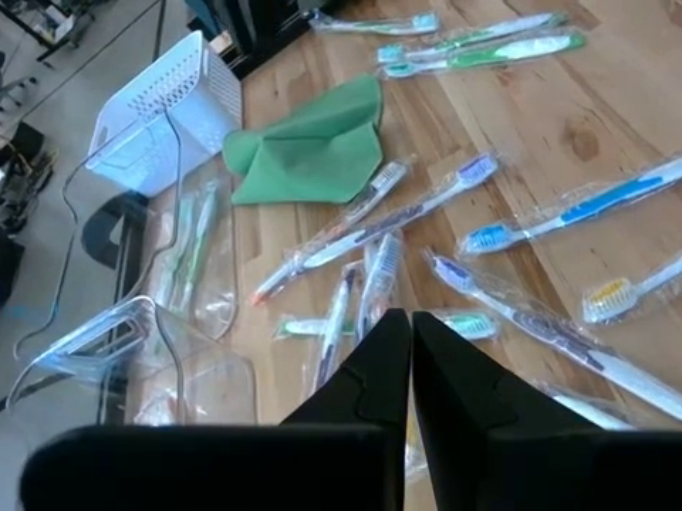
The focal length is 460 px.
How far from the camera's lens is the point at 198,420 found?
398 mm

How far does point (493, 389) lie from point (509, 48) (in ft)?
1.314

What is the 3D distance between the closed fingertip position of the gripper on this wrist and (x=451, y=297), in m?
0.212

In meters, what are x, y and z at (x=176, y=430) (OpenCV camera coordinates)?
(-0.013, 0.014, 0.036)

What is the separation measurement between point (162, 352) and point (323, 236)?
20.5 centimetres

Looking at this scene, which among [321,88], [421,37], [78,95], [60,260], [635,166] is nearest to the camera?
[635,166]

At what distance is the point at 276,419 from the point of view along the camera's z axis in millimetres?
351

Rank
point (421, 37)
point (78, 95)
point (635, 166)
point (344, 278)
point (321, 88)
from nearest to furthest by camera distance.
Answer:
1. point (635, 166)
2. point (344, 278)
3. point (421, 37)
4. point (321, 88)
5. point (78, 95)

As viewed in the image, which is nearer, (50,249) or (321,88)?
(321,88)

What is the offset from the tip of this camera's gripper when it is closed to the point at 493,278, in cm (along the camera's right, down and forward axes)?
(8.5, -0.4, 19.2)

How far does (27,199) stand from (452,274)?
4.197 m

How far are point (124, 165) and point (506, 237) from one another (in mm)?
476

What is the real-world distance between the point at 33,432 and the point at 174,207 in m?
2.153

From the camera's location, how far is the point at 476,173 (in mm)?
344

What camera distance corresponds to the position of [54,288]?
9.053ft

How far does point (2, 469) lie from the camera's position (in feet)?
7.059

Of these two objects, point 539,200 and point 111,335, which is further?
point 111,335

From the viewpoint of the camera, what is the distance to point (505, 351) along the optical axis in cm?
27.4

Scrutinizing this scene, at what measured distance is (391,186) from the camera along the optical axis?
15.25 inches

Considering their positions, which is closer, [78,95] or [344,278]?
[344,278]

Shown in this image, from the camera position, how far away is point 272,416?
355 millimetres

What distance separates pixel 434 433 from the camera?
0.270 feet

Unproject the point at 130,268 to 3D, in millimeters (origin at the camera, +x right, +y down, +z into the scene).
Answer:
(-254, 16, 572)

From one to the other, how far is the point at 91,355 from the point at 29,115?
5.493 m

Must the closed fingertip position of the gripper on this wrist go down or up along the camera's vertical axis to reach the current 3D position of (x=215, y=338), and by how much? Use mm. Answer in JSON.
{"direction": "down", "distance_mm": 58}

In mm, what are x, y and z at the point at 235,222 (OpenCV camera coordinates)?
(-114, -36, 507)

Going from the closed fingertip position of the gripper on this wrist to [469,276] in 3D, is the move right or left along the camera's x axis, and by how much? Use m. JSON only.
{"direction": "right", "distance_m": 0.069}
